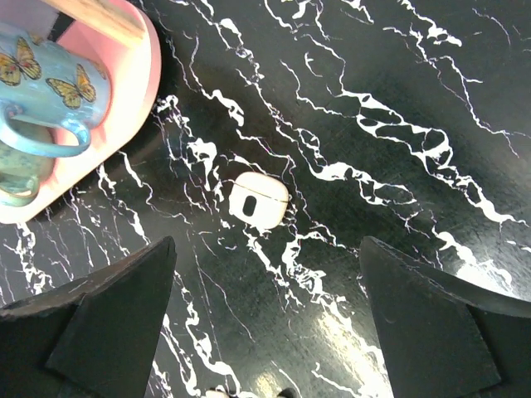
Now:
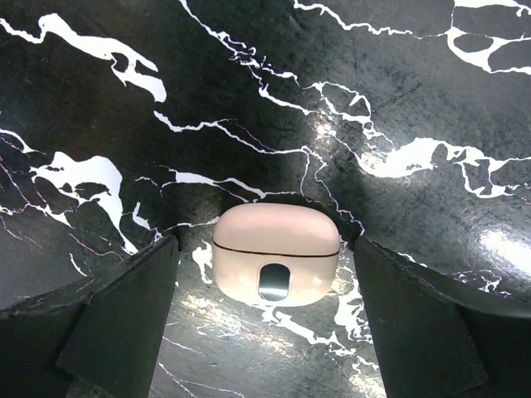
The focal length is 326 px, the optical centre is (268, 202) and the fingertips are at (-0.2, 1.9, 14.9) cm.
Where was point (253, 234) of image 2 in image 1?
[249, 181]
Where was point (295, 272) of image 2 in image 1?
[259, 202]
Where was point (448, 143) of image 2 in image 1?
[353, 168]
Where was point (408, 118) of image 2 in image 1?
[335, 151]
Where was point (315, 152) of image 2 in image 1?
[292, 159]
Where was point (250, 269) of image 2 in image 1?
[242, 196]
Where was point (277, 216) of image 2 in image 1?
[262, 178]
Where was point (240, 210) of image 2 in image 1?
[250, 173]
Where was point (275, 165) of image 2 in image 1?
[274, 161]
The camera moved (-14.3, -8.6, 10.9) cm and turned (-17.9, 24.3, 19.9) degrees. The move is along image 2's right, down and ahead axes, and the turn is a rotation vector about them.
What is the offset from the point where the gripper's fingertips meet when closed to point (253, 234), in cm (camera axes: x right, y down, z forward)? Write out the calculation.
Same point in image 1: (249, 181)
Lens distortion: small
Corrected for the turn = (249, 181) rotated by (17.9, -24.3, -19.9) degrees = (64, 101)
Disparity in x = 64 - 253 = -189 px
Pixels from centre = 64 - 268 = -204 px
Depth = (focal length × move right - pixels from centre × move ahead) / disparity = (326 × (-14.3) - (-204) × 10.9) / (-189) = (-4661.8 - (-2223.6)) / (-189) = -2438.2 / (-189) = 12.9 cm
Right of the camera = (x - centre x) × depth / focal length = (253 - 268) × 12.9 / 326 = -0.6 cm
Down from the camera = (y - centre y) × depth / focal length = (234 - 202) × 12.9 / 326 = 1.3 cm
Offset = (right, down, depth) - fingertips = (-0.6, 1.3, 12.9) - (-0.2, 1.9, 14.9) = (-0.4, -0.6, -2.0) cm
Between the fingers? no
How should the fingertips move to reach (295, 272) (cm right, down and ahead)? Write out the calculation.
Same point in image 1: (259, 202)
Lens distortion: small
Corrected for the turn = (259, 202) rotated by (17.9, -24.3, -19.9) degrees = (88, 122)
Disparity in x = 88 - 295 = -207 px
Pixels from centre = 88 - 268 = -180 px
Depth = (focal length × move right - pixels from centre × move ahead) / disparity = (326 × (-14.3) - (-180) × 10.9) / (-207) = (-4661.8 - (-1962)) / (-207) = -2699.8 / (-207) = 13.0 cm
Right of the camera = (x - centre x) × depth / focal length = (295 - 268) × 13.0 / 326 = 1.1 cm
Down from the camera = (y - centre y) × depth / focal length = (272 - 202) × 13.0 / 326 = 2.8 cm
Offset = (right, down, depth) - fingertips = (1.1, 2.8, 13.0) - (-0.2, 1.9, 14.9) = (1.3, 0.9, -1.9) cm
Between the fingers? yes
